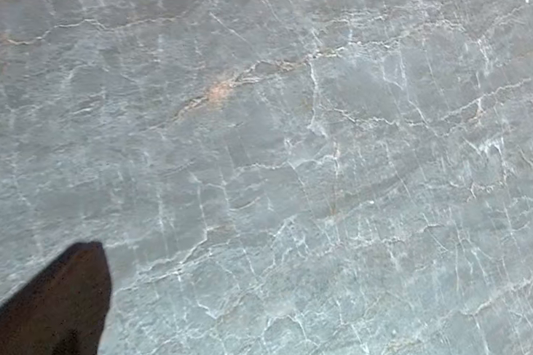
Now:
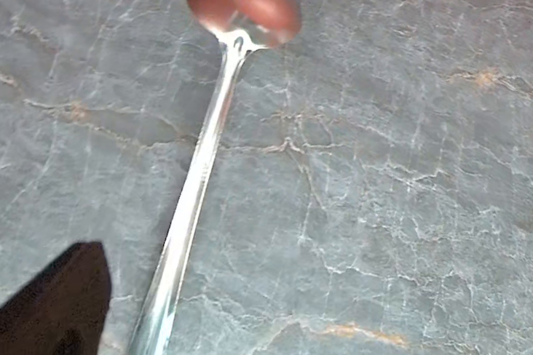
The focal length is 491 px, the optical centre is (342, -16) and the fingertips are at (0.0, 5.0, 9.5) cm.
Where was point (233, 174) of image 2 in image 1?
out of view
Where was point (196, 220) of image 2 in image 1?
out of view
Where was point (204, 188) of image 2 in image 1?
out of view
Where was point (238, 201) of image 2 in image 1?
out of view
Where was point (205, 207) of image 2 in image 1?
out of view
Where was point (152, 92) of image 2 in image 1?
out of view
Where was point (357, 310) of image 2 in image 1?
out of view
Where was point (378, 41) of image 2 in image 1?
[59, 139]
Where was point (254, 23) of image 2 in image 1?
out of view
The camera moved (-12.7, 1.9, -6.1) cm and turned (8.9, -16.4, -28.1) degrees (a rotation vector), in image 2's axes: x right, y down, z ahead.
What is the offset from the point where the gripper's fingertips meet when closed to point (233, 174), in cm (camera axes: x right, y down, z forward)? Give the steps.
In image 1: out of view, so can't triangulate
Estimated depth ≈ 29.7 cm
Right of the camera ≈ -6.6 cm
Down from the camera ≈ 10.8 cm
Offset = (right, down, depth) - fingertips = (-6.6, 10.8, 29.7) - (0.0, 5.0, 9.5) = (-6.6, 5.8, 20.2) cm
Is that point where the fingertips would close? no
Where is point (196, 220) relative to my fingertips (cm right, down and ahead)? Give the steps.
In image 1: out of view, so can't triangulate
Estimated depth ≈ 26.4 cm
Right of the camera ≈ -7.9 cm
Down from the camera ≈ 11.9 cm
Offset = (right, down, depth) - fingertips = (-7.9, 11.9, 26.4) - (0.0, 5.0, 9.5) = (-7.9, 6.9, 16.9) cm
Is that point where the fingertips would close? no
